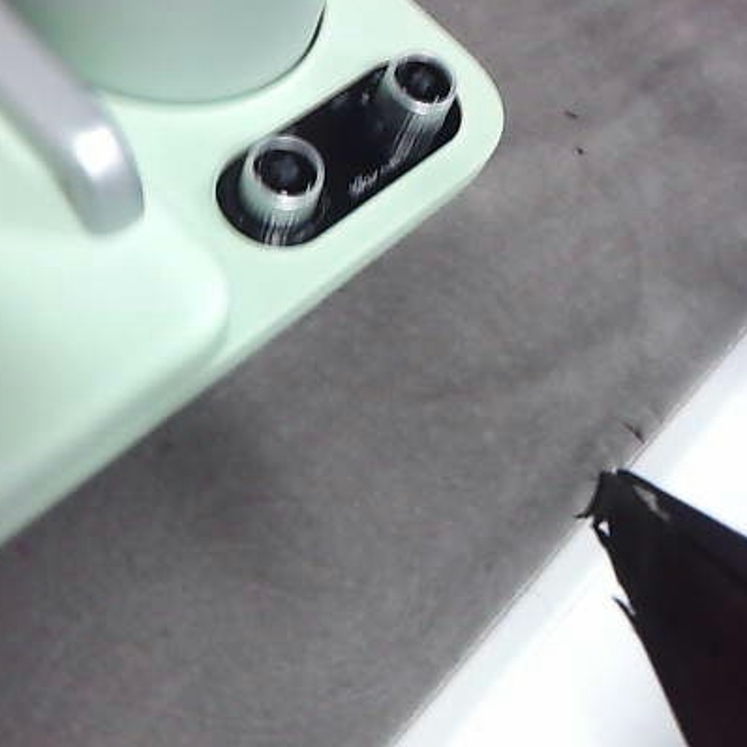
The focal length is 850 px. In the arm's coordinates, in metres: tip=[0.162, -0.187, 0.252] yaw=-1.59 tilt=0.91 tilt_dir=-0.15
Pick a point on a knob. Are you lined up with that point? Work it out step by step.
Knob: at (415, 91)
Where the gripper would land if lowered straight down: (189, 695)
Error right in the image: about 0.083 m
Error up in the image: about 0.238 m
Image right, in the arm's axes = (cos(yaw), sin(yaw)) = (cos(-1.59), sin(-1.59)) = (-0.019, -1.000)
Image up, in the arm's axes = (-sin(yaw), cos(yaw)) = (1.000, -0.019)
Move = error right * image right + error up * image up = 0.083 * (-0.019, -1.000) + 0.238 * (1.000, -0.019) = (0.236, -0.088) m
Goal = tip + move = (0.162, -0.187) + (0.236, -0.088) = (0.398, -0.275) m
Length of the move = sqrt(0.236^2 + (-0.088)^2) = 0.252 m
Lined up (within 0.02 m)? 0.252 >= 0.02, so no
